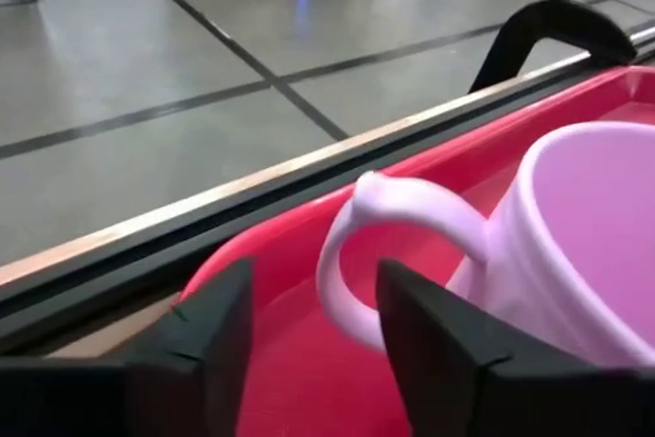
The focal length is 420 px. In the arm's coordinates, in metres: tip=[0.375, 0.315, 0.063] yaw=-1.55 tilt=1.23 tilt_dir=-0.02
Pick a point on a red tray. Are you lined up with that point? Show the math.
Red tray: pixel (322, 392)
Spot straight below the gripper: (321, 281)
Gap right in the picture ≈ 0.010 m
Gap up in the picture ≈ -0.003 m
Picture right, in the arm's axes = (cos(yaw), sin(yaw)) = (cos(-1.55), sin(-1.55)) = (0.021, -1.000)
Picture up, in the arm's axes = (-sin(yaw), cos(yaw)) = (1.000, 0.021)
Move = gap right × picture right + gap up × picture up = 0.010 × (0.021, -1.000) + (-0.003) × (1.000, 0.021) = (-0.003, -0.010) m
Target = tip + move = (0.375, 0.315) + (-0.003, -0.010) = (0.372, 0.305) m
Length of the move = √((-0.003)² + (-0.010)²) = 0.010 m
Lined up (within 0.02 m)? 0.010 < 0.02, so yes
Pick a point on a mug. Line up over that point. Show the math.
Mug: pixel (548, 237)
Spot straight below the gripper: (321, 281)
Gap right in the picture ≈ 0.033 m
Gap up in the picture ≈ -0.019 m, ignoring height (the point only appears above the landing spot because of the viewpoint)
Picture right, in the arm's axes = (cos(yaw), sin(yaw)) = (cos(-1.55), sin(-1.55)) = (0.021, -1.000)
Picture up, in the arm's axes = (-sin(yaw), cos(yaw)) = (1.000, 0.021)
Move = gap right × picture right + gap up × picture up = 0.033 × (0.021, -1.000) + (-0.019) × (1.000, 0.021) = (-0.018, -0.033) m
Target = tip + move = (0.375, 0.315) + (-0.018, -0.033) = (0.357, 0.282) m
Length of the move = √((-0.018)² + (-0.033)²) = 0.038 m
Lined up already (within 0.02 m)? 0.038 ≥ 0.02, so no
